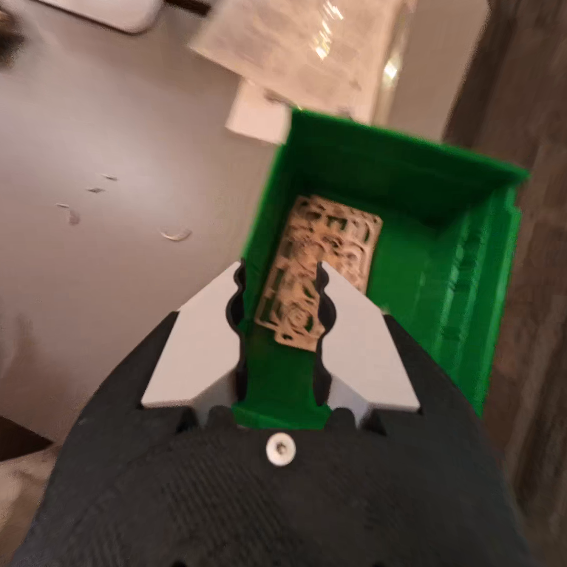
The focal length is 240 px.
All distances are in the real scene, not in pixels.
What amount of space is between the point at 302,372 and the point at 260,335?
0.066m

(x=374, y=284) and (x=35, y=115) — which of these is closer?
(x=374, y=284)

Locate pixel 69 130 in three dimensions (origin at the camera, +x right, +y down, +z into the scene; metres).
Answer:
(-0.289, -0.206, 0.320)

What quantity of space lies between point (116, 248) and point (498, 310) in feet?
1.334

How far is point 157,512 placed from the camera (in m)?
0.042

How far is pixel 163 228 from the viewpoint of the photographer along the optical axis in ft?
1.008

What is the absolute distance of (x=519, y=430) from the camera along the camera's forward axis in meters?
0.945

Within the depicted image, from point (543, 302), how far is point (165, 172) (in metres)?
1.416

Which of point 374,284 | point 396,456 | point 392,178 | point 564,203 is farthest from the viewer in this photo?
point 564,203

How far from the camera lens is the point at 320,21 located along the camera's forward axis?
0.333 meters

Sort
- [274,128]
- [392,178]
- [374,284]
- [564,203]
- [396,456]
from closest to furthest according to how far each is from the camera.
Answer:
[396,456] → [392,178] → [374,284] → [274,128] → [564,203]

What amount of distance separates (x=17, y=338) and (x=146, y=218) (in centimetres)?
21.5

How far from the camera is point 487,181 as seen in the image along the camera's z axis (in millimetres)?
220

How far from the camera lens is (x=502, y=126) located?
42.11 inches

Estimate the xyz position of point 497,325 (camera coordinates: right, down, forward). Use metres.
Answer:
(0.170, 0.033, 0.193)

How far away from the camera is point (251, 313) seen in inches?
10.93

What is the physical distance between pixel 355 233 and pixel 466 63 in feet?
0.938

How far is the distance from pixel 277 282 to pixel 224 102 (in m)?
0.255

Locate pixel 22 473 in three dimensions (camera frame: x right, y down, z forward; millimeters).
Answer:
(-306, 222, 278)

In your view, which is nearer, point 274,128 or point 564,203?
point 274,128

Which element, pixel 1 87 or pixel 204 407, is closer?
pixel 204 407

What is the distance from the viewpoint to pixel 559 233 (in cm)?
102.5

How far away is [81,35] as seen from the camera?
33.3cm
